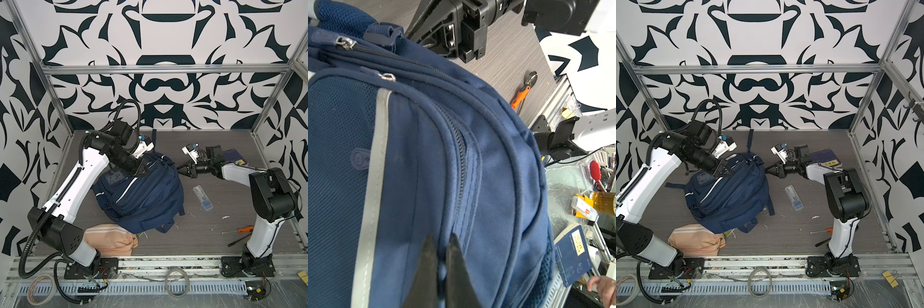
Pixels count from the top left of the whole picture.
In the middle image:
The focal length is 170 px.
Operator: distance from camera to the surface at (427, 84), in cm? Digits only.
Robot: 11.8
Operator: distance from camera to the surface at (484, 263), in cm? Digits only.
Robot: 11.3
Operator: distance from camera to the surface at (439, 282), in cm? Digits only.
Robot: 7.5
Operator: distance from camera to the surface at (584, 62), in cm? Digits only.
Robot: 63.5
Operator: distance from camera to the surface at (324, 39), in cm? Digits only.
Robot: 12.4
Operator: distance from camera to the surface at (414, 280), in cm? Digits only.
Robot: 6.3
